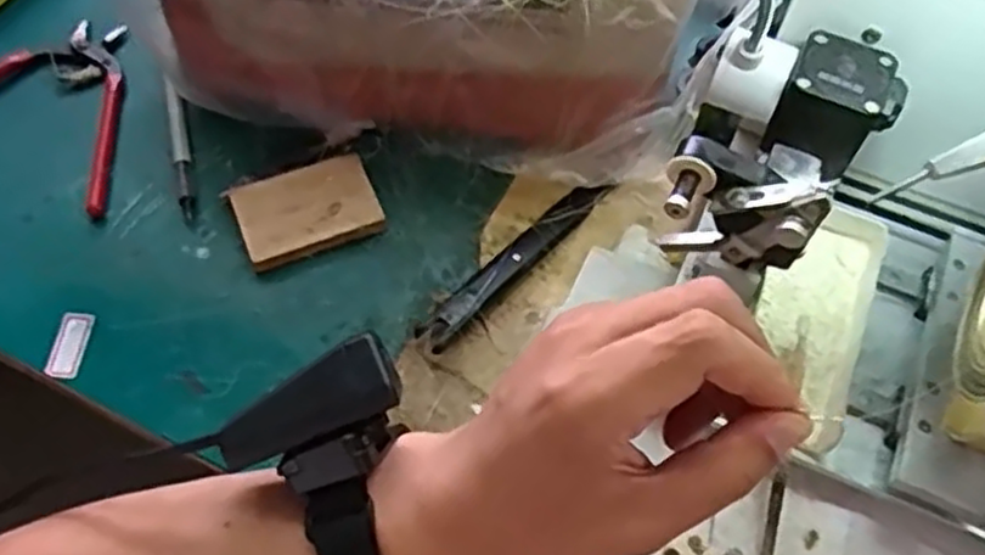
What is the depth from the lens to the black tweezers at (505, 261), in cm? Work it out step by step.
Edges: (429, 350), (607, 185)
Real size across the line of sight ≈ 12.8 cm
Size in pixels = √((607 - 429)² + (350 - 185)²) = 243 px
Focal length ≈ 860 px
Distance = focal length × real size / size in pixels = 860 × 12.8 / 243 = 45.3 cm
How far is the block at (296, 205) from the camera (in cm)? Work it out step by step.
Edges: (240, 232), (372, 187)
Real size across the line of sight ≈ 7.5 cm
Size in pixels = √((372 - 240)² + (232 - 187)²) = 139 px
Distance = focal length × real size / size in pixels = 860 × 7.5 / 139 = 46.4 cm
